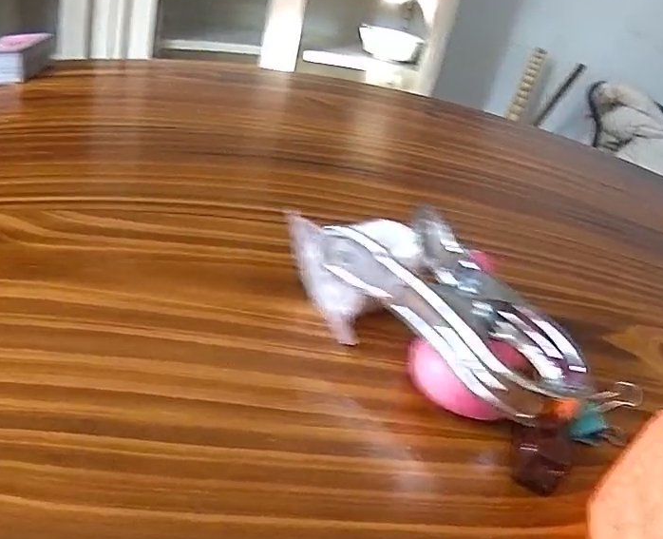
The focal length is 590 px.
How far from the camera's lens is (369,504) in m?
0.177

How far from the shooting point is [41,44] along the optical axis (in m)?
0.544

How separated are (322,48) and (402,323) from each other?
1.529 metres

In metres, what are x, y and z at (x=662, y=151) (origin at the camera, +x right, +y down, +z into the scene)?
(1.024, -0.451, 1.645)

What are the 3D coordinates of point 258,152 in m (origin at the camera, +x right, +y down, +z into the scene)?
(-0.050, -0.085, 0.412)

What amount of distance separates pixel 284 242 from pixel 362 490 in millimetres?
156

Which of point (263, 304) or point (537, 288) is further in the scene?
point (537, 288)

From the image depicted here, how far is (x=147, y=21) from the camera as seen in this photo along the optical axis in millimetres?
1359

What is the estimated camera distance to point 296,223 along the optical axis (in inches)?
9.61

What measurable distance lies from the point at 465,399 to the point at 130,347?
0.129 metres

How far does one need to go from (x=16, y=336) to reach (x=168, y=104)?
318 millimetres

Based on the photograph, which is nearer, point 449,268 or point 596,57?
point 449,268

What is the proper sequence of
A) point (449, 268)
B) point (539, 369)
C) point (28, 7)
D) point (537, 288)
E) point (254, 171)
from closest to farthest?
point (539, 369) → point (449, 268) → point (537, 288) → point (254, 171) → point (28, 7)

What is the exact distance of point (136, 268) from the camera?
10.42 inches

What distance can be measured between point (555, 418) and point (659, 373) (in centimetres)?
14.5

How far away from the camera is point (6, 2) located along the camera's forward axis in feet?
4.228

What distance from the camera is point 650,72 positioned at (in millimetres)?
1947

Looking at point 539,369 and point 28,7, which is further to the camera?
point 28,7

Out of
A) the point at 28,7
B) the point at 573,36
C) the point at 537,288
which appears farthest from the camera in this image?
the point at 573,36

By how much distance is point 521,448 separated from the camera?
0.195m

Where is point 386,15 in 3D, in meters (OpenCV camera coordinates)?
(0.158, -0.787, 1.663)

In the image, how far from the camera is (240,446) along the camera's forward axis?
0.187 meters

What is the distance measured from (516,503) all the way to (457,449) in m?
0.030
